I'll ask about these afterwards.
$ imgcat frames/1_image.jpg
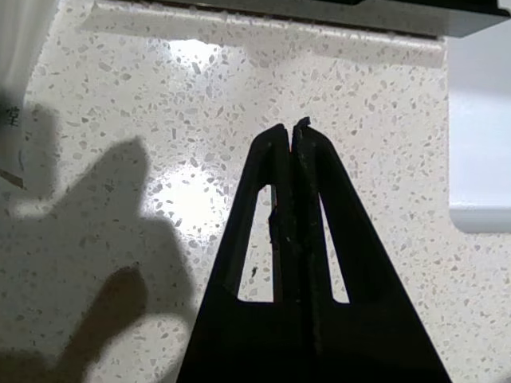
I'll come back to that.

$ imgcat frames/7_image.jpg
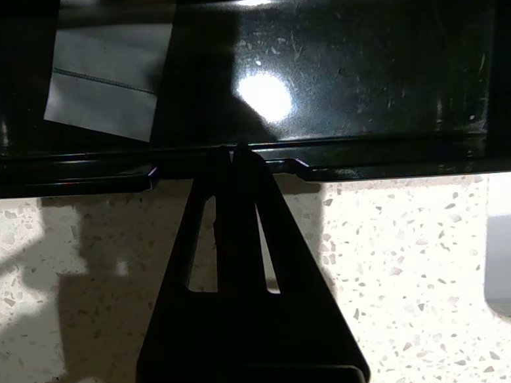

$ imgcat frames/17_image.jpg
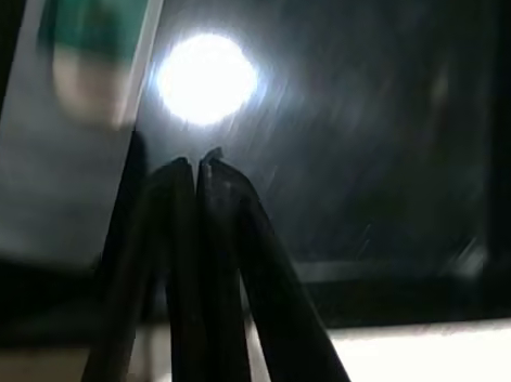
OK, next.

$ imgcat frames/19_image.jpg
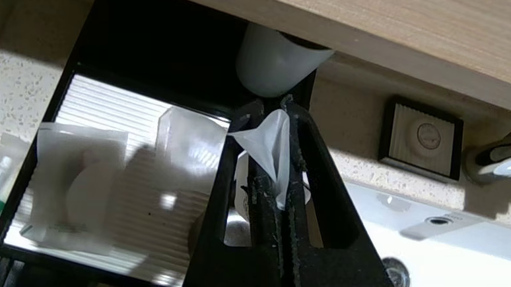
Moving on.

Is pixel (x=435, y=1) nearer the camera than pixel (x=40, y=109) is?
Yes
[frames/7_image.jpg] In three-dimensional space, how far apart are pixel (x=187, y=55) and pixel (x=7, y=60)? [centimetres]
6.7
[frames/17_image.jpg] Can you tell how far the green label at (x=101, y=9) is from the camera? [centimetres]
19.9
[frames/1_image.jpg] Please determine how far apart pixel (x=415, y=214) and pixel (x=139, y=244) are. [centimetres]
16.9
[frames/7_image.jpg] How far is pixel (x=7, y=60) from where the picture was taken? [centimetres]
14.5
